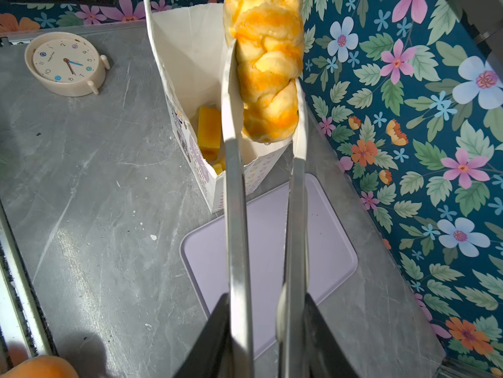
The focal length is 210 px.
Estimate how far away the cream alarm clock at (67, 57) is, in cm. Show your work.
Physical size ≈ 13.0 cm
Edge pixels: (52, 91), (78, 35)
Size in pixels = √((78 − 52)² + (91 − 35)²) = 62 px
Depth = focal length × physical size ÷ size in pixels = 210 × 13.0 ÷ 62 = 44.0 cm
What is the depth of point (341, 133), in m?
0.62
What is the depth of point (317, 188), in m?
0.58
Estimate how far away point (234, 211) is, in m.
0.09
